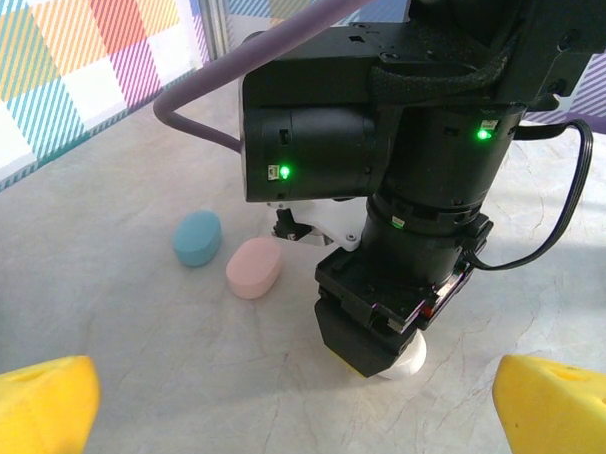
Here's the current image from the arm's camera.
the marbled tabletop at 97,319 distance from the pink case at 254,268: 14.3 centimeters
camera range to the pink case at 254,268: 34.1 centimeters
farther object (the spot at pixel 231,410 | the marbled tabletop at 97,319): the marbled tabletop at 97,319
